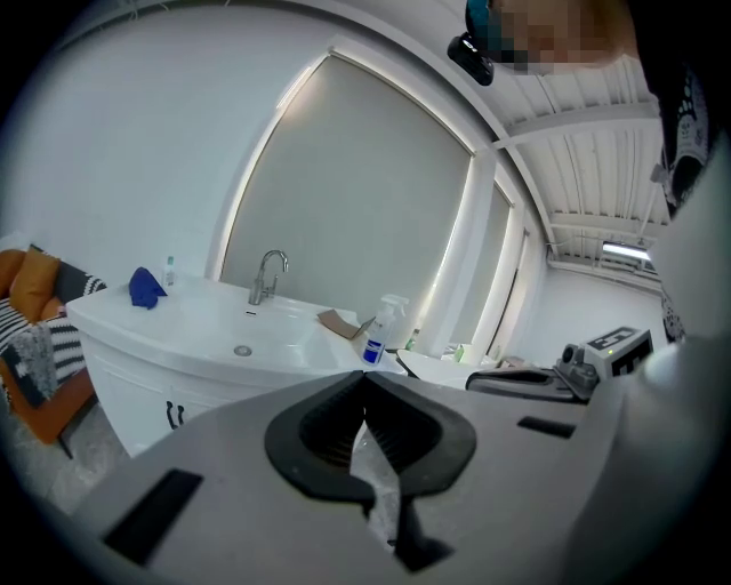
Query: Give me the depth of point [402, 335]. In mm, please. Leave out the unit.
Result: 1467
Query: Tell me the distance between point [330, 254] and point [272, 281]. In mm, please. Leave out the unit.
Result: 382
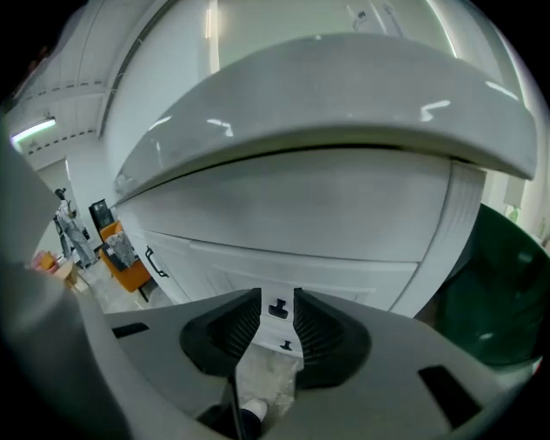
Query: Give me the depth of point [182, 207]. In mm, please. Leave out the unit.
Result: 153
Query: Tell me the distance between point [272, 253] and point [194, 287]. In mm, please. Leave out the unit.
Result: 311
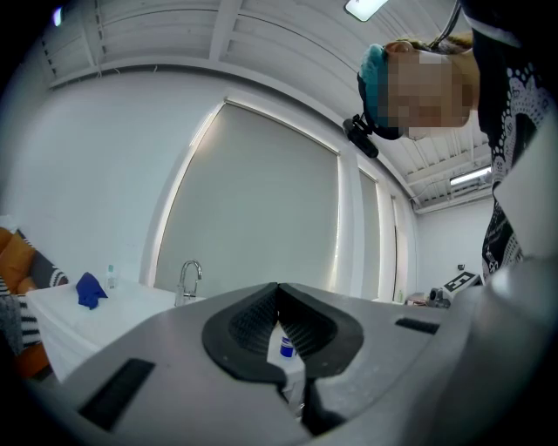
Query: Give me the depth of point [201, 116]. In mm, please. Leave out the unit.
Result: 820
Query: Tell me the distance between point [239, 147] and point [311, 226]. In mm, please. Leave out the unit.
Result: 1003
